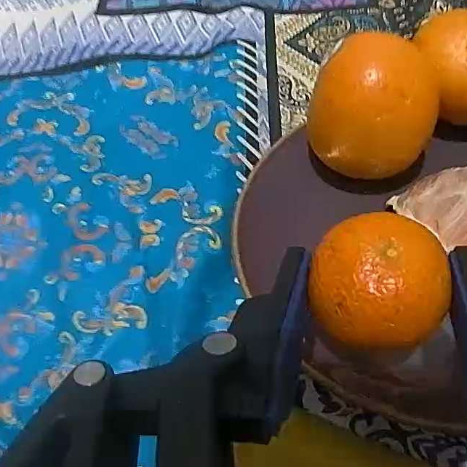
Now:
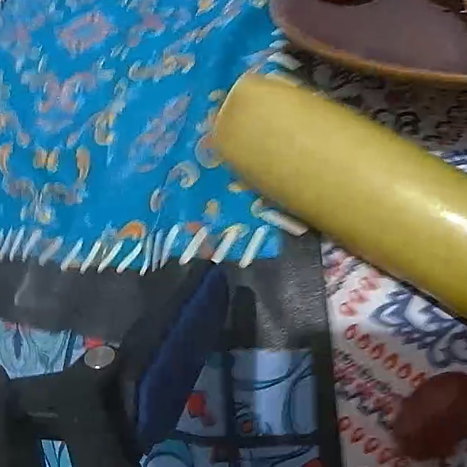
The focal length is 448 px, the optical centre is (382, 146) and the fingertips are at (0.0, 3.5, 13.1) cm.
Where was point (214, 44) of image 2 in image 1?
[173, 307]
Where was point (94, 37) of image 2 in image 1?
[22, 252]
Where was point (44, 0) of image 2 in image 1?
out of view
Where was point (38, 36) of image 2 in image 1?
out of view
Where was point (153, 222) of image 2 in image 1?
out of view
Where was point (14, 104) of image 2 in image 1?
out of view
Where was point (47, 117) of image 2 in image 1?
out of view
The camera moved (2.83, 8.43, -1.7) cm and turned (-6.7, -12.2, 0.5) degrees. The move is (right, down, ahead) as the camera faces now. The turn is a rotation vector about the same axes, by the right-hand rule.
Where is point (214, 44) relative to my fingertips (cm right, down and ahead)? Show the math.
Match in image 1: (173, 307)
Lens distortion: too large to triangulate
Depth ≈ 17.9 cm
Right of the camera ≈ -7.2 cm
Down from the camera ≈ -4.4 cm
From the fingertips = (right, down, depth) - fingertips = (-7.2, -4.4, 17.9) - (0.0, 3.5, 13.1) = (-7.2, -7.9, 4.8) cm
Is that point where the fingertips would close? no
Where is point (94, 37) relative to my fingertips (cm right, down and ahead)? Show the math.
Match in image 1: (22, 252)
Lens distortion: too large to triangulate
Depth ≈ 19.3 cm
Right of the camera ≈ -14.9 cm
Down from the camera ≈ -5.7 cm
From the fingertips = (right, down, depth) - fingertips = (-14.9, -5.7, 19.3) - (0.0, 3.5, 13.1) = (-14.9, -9.2, 6.2) cm
Is that point where the fingertips would close? no
